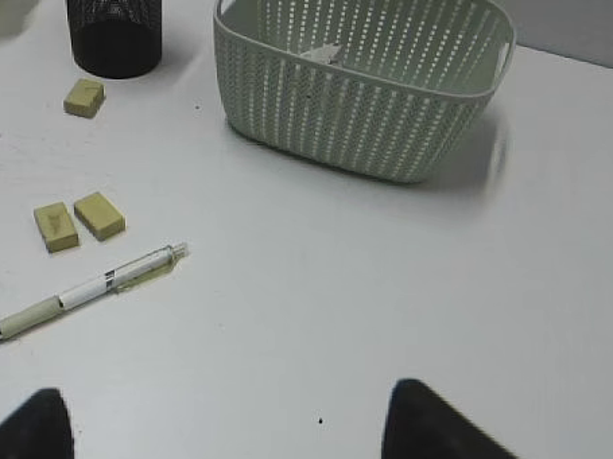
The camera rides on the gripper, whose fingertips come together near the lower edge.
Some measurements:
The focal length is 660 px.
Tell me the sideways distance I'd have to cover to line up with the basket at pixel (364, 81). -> 9.4 centimetres to the right or so.
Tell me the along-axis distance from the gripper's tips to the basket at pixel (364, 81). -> Roughly 35.4 centimetres.
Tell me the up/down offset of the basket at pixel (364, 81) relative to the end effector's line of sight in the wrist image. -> Target offset 2.2 centimetres up.
